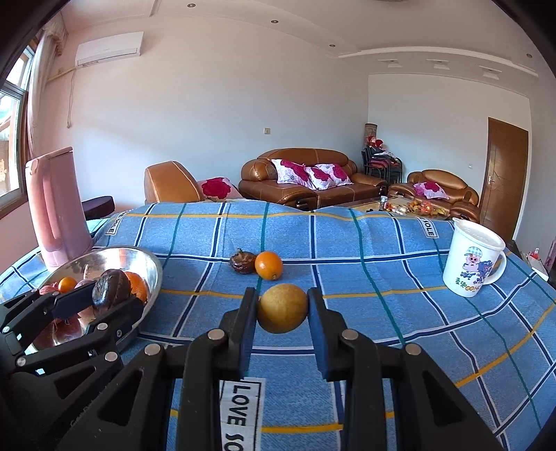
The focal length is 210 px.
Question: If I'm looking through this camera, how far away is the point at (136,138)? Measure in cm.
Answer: About 171.8 cm

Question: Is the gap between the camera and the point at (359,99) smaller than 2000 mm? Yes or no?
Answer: No

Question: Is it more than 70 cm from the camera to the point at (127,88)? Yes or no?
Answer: Yes

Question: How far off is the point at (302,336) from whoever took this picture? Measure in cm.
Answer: About 19.8 cm

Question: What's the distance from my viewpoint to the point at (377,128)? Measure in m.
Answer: About 3.746 m

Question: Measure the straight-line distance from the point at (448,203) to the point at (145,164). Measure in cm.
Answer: About 402.8 cm

